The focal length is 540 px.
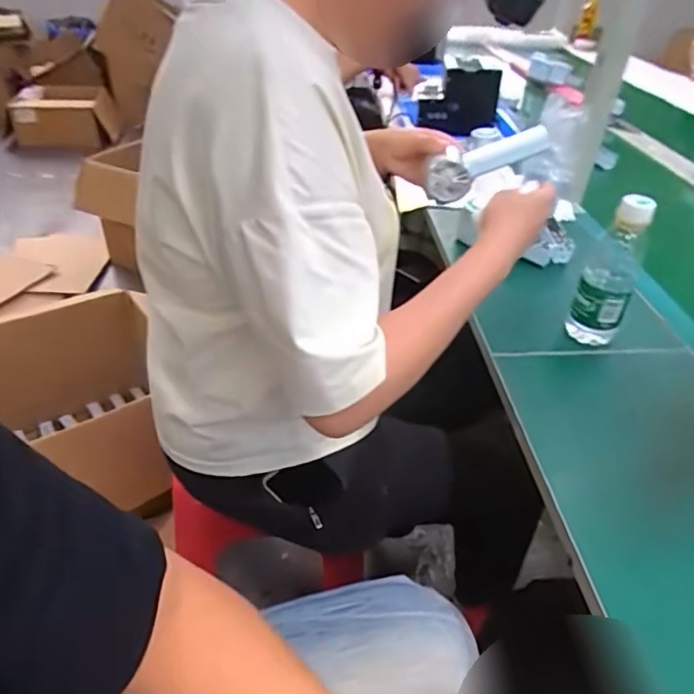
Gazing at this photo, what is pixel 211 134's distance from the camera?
0.566 metres

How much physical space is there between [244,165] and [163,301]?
0.602ft

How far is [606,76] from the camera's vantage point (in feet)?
3.023

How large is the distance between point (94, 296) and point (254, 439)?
99.8 centimetres

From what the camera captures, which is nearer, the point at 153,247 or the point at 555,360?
the point at 153,247

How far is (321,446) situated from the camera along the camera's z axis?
2.098 feet

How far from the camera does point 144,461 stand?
1.091 meters

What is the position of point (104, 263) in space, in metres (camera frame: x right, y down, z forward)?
(-0.945, -0.326, 2.115)

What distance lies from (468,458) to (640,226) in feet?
1.177

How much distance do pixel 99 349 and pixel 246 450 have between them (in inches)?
38.30

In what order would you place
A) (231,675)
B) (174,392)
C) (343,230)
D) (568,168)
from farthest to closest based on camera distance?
(568,168) → (174,392) → (343,230) → (231,675)

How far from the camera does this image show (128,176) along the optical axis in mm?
1769

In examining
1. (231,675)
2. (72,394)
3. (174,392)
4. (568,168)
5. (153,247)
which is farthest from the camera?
(72,394)

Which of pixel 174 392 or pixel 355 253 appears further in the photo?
pixel 174 392

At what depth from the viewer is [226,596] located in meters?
0.367

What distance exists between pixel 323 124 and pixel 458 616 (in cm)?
45.8

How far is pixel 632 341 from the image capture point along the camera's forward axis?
26.24 inches

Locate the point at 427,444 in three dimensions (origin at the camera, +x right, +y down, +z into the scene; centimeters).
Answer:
(11.4, 13.7, 76.7)

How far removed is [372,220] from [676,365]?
0.393 metres

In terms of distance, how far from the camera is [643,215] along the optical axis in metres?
0.587

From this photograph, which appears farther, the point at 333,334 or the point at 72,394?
the point at 72,394

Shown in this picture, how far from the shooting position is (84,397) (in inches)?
58.56

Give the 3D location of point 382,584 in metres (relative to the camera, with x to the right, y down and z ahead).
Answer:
(0.032, 0.213, 0.486)
